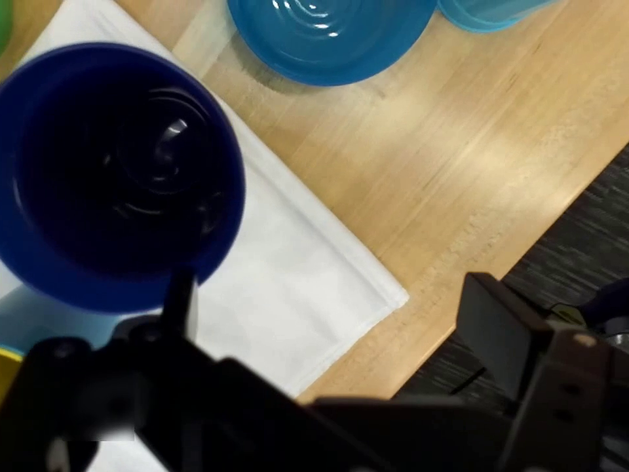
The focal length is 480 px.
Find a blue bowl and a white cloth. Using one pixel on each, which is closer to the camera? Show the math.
Blue bowl: pixel (328, 46), depth ≈ 31.2 cm
White cloth: pixel (295, 282), depth ≈ 35.5 cm
Compare the depths: 31.2 < 35.5
Closer to the camera: blue bowl
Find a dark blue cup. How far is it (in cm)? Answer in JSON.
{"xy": [105, 117], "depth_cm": 26.1}
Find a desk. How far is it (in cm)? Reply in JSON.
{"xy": [381, 143], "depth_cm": 33.1}
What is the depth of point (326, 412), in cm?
8.8
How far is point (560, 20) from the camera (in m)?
0.31
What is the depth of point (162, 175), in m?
0.30
